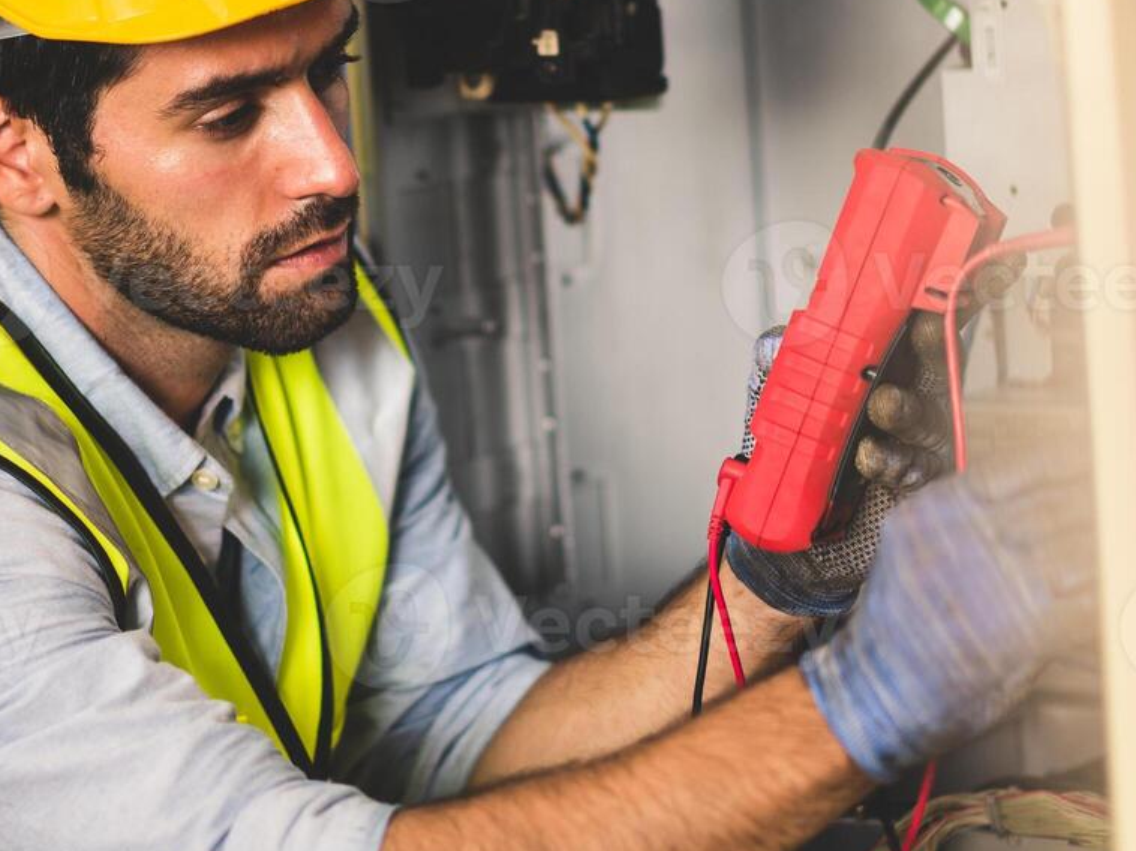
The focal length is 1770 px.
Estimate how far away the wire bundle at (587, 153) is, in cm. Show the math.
Opposite edges: (587, 108), (564, 224)
True span ≈ 11.8 cm
Span in the image = √((587 − 564)² + (224 − 108)²) = 118 px
Depth = focal length × true span / span in the image = 1770 × 11.8 / 118 = 177.0 cm
